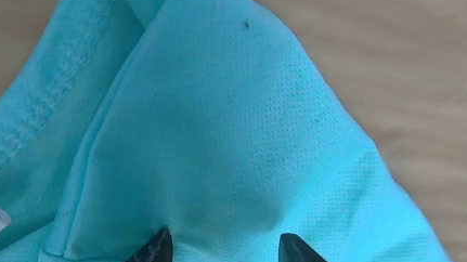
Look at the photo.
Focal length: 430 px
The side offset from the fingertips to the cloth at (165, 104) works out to 0.7 inches to the left.
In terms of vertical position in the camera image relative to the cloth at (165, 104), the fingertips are further down.
